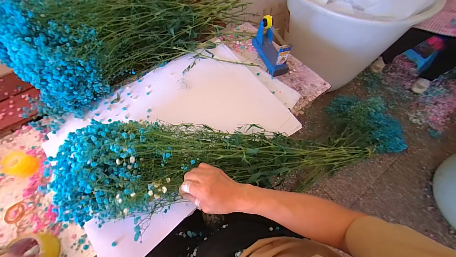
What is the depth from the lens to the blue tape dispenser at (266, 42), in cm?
70.7
